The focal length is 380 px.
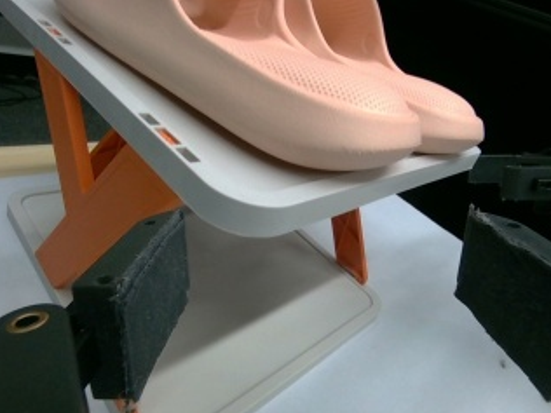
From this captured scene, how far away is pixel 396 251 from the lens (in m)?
0.464

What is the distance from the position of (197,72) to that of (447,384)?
1.026ft

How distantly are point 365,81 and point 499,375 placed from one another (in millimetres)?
331

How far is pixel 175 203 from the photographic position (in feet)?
0.473

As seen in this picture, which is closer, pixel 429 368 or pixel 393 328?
pixel 429 368

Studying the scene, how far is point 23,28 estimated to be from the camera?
0.675ft

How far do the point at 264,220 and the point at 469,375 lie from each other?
310mm

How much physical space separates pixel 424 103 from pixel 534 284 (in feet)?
0.481

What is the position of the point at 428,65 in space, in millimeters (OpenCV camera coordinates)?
(533, -493, 1294)

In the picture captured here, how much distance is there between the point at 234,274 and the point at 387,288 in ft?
0.562

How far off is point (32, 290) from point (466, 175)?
4.012ft

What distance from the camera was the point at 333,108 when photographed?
131 mm

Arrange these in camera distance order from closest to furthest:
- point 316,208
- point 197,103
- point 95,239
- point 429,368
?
point 316,208, point 197,103, point 95,239, point 429,368

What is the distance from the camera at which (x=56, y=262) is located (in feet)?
0.787

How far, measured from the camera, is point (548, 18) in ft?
3.359

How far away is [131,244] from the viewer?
78mm

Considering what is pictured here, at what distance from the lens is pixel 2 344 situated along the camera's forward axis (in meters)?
0.057

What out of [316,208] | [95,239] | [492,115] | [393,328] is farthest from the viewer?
[492,115]

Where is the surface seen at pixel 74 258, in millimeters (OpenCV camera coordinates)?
(-113, 29, 216)

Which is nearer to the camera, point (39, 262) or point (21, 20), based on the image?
point (21, 20)

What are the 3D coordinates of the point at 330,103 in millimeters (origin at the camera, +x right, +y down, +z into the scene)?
(19, -36, 132)

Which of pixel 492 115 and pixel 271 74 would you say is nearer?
pixel 271 74

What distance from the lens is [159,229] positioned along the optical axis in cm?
8.4
